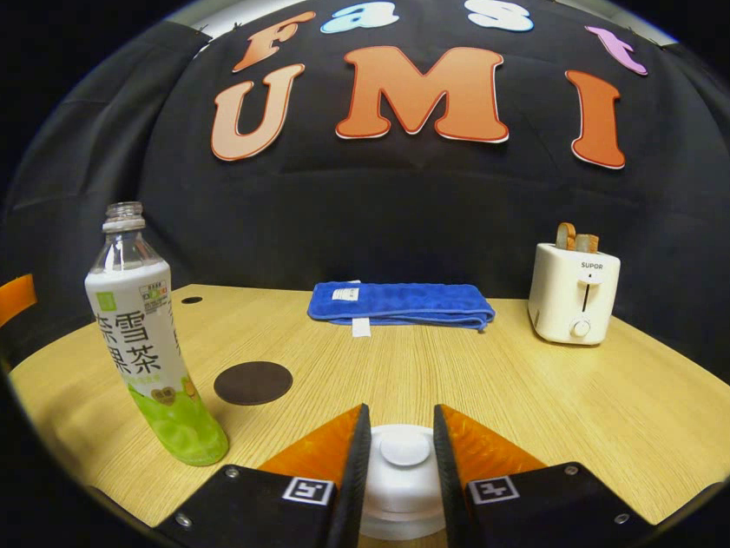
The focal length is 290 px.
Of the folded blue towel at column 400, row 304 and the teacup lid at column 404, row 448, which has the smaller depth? teacup lid
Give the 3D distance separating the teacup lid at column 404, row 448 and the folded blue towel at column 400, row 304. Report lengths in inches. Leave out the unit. 17.6
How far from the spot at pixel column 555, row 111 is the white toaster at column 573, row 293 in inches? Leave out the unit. 20.2
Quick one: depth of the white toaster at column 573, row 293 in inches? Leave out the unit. 13.7
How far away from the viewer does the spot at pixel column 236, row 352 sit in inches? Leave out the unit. 15.2
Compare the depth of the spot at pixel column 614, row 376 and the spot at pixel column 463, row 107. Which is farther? spot at pixel column 463, row 107
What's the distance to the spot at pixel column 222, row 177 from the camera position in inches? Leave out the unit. 26.9
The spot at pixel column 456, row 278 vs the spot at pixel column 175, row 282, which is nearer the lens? spot at pixel column 456, row 278
